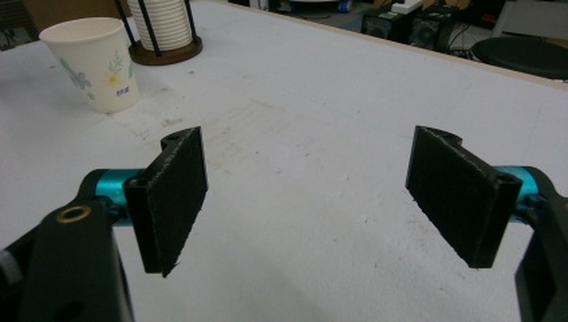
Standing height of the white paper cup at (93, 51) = 80 millimeters
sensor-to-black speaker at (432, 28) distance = 1490 millimeters
